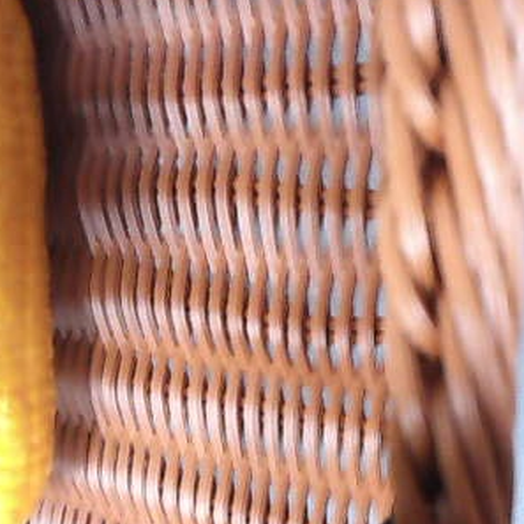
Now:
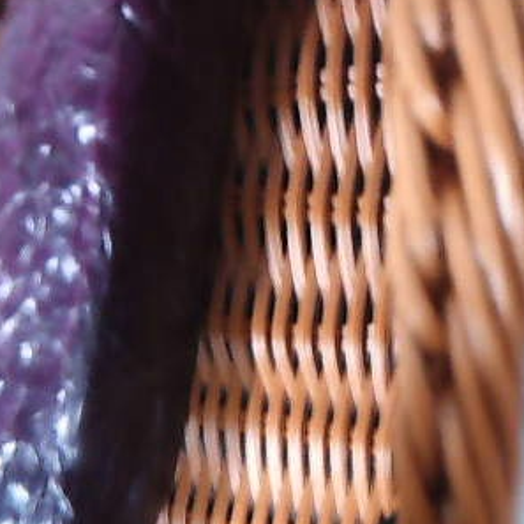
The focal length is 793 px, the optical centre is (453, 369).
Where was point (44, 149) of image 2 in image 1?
out of view
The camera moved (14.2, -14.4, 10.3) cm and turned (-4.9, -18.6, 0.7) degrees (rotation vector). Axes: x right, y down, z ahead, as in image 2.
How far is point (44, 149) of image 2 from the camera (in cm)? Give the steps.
In image 1: out of view, so can't triangulate
Estimated depth ≈ 12.1 cm
